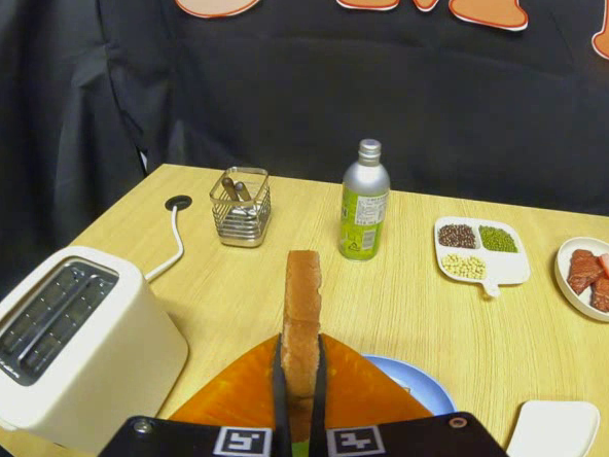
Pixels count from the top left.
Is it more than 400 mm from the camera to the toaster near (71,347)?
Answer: no
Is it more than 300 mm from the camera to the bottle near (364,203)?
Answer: yes
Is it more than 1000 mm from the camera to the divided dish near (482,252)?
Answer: no
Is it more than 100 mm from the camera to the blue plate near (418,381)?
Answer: yes
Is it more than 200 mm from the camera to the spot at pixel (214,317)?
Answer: yes
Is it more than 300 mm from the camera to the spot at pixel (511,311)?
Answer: yes
